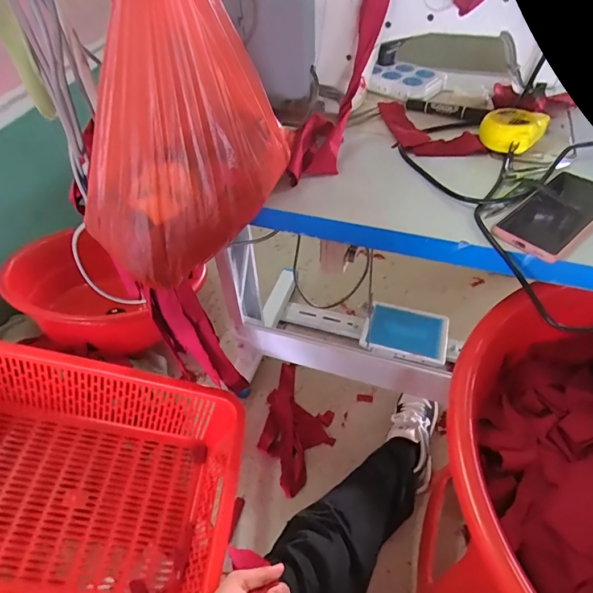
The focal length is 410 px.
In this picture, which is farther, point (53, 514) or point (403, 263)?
point (403, 263)

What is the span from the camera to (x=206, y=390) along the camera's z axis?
949 mm

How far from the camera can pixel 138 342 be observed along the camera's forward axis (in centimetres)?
114.5

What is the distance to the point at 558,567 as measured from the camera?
42.7 cm

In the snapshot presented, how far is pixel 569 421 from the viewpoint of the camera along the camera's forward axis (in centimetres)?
49.2

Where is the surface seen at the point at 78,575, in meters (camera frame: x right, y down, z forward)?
(-0.440, 0.563, 0.837)

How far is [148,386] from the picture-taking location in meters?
0.946

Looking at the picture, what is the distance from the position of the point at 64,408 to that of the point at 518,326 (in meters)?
0.981

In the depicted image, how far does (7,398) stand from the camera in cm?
98.0

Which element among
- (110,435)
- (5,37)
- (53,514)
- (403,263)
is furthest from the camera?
(403,263)

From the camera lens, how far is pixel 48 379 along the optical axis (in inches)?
36.02

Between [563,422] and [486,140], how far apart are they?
383 mm

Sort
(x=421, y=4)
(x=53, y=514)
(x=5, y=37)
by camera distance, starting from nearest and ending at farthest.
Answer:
(x=5, y=37) < (x=421, y=4) < (x=53, y=514)

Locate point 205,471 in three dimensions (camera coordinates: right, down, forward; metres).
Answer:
(-0.229, 0.441, 1.046)

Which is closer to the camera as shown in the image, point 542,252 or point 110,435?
point 542,252

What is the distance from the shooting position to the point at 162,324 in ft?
2.614

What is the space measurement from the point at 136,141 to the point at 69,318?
0.705m

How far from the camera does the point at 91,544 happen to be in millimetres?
880

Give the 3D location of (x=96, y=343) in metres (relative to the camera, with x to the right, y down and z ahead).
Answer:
(-0.531, 0.125, 1.101)

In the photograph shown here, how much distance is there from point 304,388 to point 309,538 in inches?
21.29

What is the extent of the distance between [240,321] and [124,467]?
43.6 cm

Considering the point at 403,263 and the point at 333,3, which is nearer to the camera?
the point at 333,3

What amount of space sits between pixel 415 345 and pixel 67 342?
94.8 centimetres
